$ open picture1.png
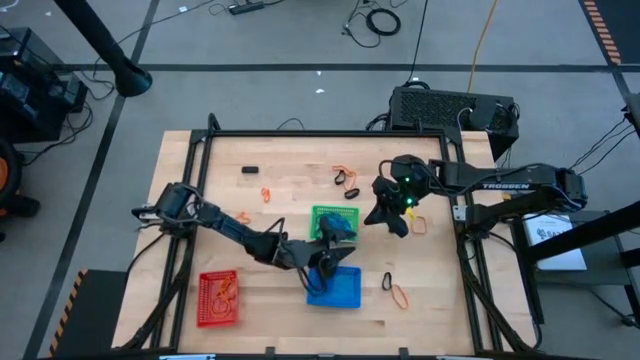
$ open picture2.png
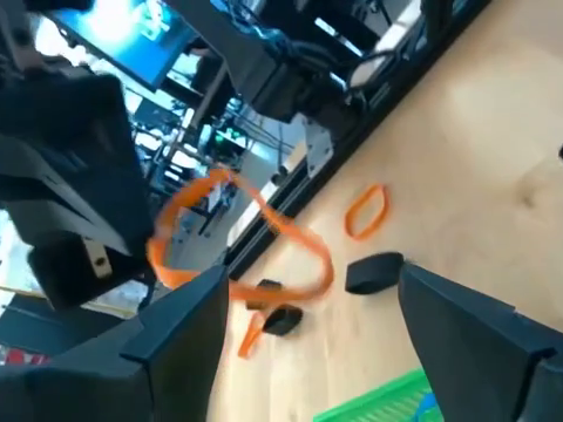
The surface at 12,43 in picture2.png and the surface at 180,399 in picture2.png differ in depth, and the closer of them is the surface at 180,399 in picture2.png.
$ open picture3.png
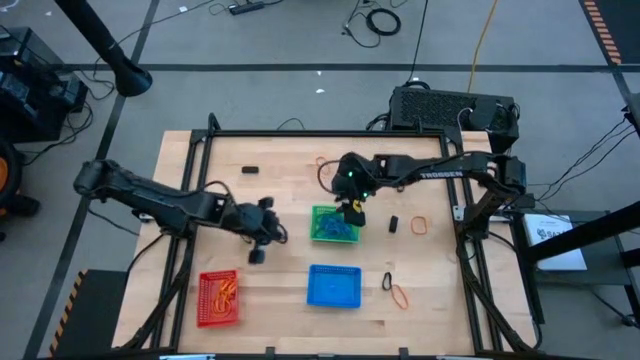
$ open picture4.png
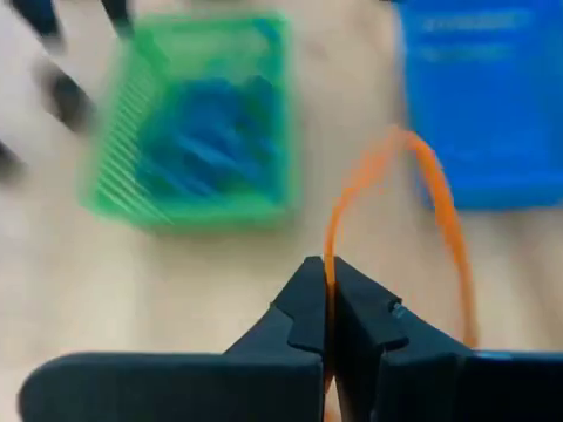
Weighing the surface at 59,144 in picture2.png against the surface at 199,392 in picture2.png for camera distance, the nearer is the surface at 199,392 in picture2.png.
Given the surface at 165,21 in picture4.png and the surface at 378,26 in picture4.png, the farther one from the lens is the surface at 378,26 in picture4.png.
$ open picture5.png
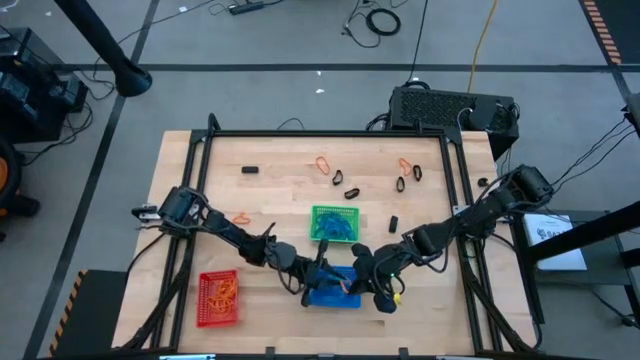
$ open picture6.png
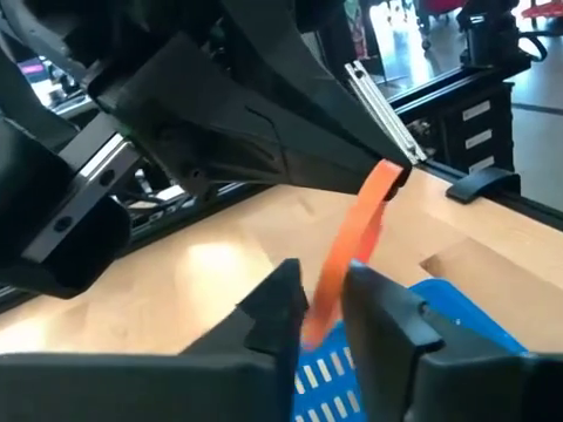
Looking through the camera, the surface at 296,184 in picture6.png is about 12.9 centimeters away.
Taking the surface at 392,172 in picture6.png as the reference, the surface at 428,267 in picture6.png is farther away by 16.8 centimeters.
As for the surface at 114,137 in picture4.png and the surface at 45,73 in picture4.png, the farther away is the surface at 45,73 in picture4.png.
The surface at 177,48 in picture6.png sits 10.8 centimeters from the camera.
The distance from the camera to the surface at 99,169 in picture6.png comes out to 12.4 centimeters.
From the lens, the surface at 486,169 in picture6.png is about 34.0 centimeters away.
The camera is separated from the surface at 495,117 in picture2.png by 28.3 centimeters.
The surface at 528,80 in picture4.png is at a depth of 28.4 centimeters.
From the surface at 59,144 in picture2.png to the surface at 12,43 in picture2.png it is 3.9 centimeters.
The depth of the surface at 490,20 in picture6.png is 50.7 centimeters.
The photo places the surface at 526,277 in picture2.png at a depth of 21.0 centimeters.
